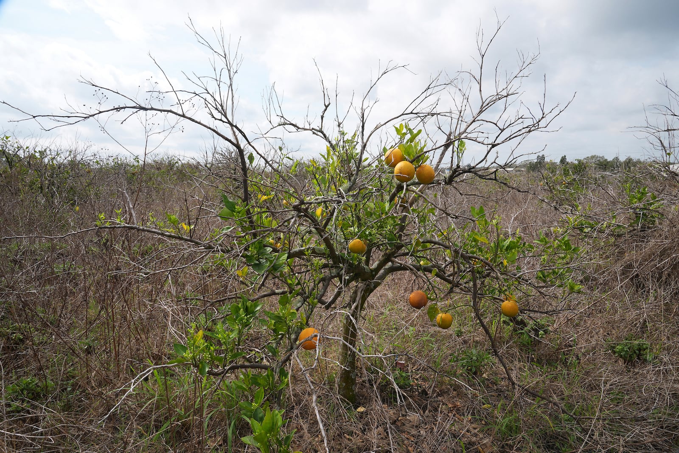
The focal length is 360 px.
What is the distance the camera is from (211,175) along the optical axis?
2.08 meters

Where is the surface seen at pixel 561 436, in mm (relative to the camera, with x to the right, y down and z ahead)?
(1372, 1297, 2213)

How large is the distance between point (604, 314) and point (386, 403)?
2.34 meters

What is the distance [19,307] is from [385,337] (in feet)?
9.77

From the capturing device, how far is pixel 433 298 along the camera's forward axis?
1.94 meters

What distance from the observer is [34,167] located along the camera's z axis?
6.46 meters

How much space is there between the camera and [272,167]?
204cm

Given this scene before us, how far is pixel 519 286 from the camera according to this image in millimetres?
3061

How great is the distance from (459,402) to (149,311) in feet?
7.36

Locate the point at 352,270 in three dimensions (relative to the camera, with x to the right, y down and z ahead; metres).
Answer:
(0.07, 0.25, 2.05)

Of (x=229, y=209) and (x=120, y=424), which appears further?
(x=120, y=424)

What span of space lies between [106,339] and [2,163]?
7.07 metres

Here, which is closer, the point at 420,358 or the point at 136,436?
the point at 136,436

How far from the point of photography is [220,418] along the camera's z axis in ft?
7.34

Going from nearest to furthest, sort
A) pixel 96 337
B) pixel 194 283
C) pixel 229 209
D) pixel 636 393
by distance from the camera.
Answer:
pixel 229 209, pixel 636 393, pixel 96 337, pixel 194 283

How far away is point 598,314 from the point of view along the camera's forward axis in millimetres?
3332

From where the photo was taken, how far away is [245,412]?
5.03ft

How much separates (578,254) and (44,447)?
4.27m

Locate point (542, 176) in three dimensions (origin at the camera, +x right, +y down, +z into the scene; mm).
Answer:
(3396, -836, 5980)

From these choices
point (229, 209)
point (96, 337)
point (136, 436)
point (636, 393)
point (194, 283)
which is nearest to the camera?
point (229, 209)

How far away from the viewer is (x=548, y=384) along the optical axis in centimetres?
251

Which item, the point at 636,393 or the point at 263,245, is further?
the point at 636,393

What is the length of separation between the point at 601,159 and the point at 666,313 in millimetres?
8681
